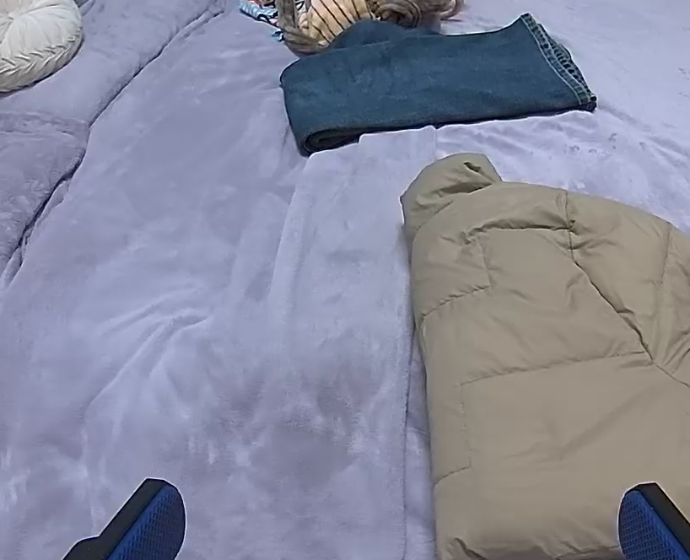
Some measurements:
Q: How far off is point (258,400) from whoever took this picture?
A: 17.0 inches
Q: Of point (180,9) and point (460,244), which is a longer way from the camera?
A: point (180,9)
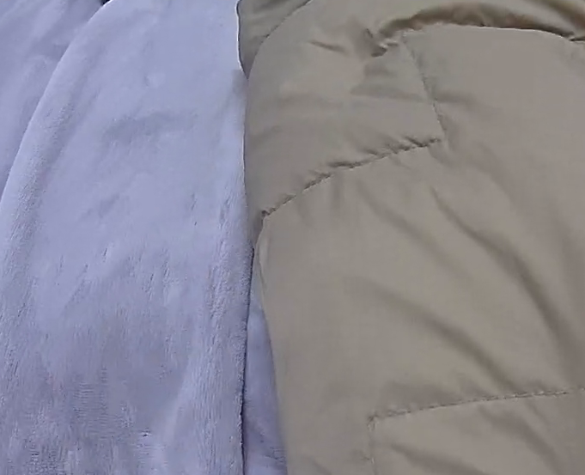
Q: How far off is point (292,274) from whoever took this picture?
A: 5.7 inches
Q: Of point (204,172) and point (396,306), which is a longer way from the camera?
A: point (204,172)
